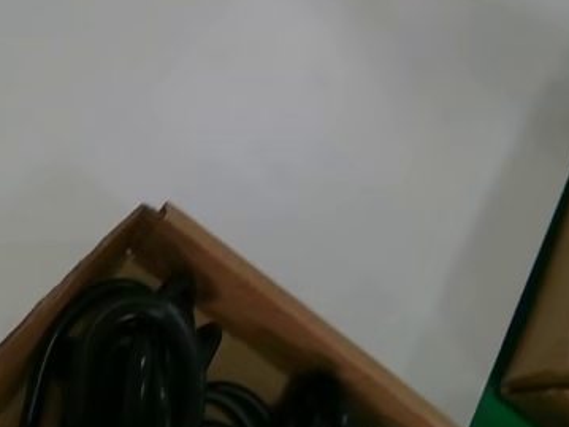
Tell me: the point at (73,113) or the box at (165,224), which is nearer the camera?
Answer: the box at (165,224)
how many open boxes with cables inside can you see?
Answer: There's one open box with cables in it.
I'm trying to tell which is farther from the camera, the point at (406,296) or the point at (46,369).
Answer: the point at (406,296)
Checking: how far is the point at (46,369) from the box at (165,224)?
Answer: roughly 7.0 centimetres
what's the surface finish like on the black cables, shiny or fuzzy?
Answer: smooth and slightly shiny
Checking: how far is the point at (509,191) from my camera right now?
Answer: roughly 38.0 centimetres
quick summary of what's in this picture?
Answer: An open cardboard box with coiled black cables sits on a pale surface, with part of another brown cardboard item and something green at the right edge.
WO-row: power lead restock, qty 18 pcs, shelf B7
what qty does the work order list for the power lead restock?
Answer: The work order lists 18 pcs.
